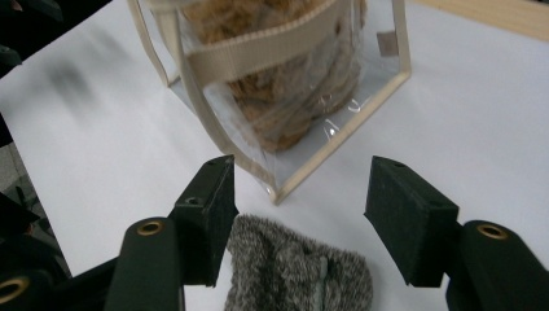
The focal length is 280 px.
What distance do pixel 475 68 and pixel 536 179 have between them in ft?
0.409

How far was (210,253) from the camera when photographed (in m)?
0.073

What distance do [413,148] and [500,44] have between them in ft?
0.508

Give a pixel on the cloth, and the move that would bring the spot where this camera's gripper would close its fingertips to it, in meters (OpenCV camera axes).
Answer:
(294, 275), offset (0.006, 0.082, 0.095)

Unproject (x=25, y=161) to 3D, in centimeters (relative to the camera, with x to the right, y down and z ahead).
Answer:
(-34.5, 0.8, 38.7)

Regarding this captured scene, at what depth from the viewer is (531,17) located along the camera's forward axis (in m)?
0.297

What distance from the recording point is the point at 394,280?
0.215 metres

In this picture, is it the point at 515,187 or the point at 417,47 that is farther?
the point at 417,47

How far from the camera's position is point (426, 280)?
0.073m

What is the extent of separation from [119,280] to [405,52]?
0.316m

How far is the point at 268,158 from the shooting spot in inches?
11.44

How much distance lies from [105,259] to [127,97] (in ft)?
0.739

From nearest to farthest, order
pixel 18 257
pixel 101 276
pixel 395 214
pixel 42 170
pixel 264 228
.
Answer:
pixel 101 276
pixel 395 214
pixel 264 228
pixel 42 170
pixel 18 257

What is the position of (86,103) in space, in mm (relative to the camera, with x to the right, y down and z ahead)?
(-283, -79, 420)

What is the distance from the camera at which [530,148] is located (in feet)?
0.773

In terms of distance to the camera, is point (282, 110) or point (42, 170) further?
point (42, 170)

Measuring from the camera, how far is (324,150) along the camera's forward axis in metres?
0.282

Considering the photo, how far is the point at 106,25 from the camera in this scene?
0.517 metres
